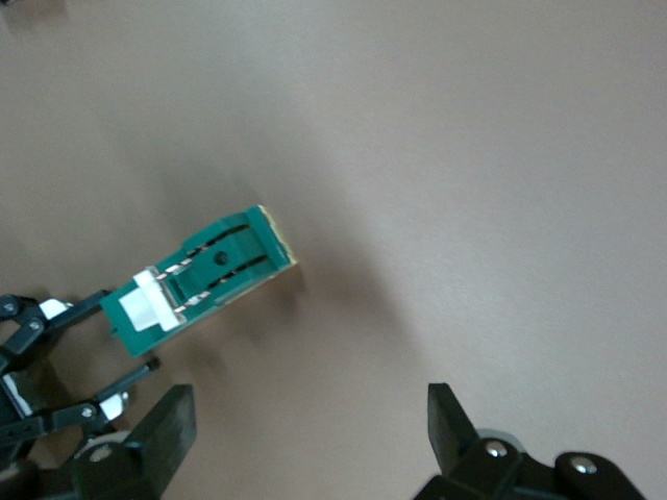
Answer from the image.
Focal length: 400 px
Is the width of the green end block above 10 cm? Reply YES or NO. -> NO
how long the green end block in real life
Tell me briefly. -> Looks like 12.3 cm.
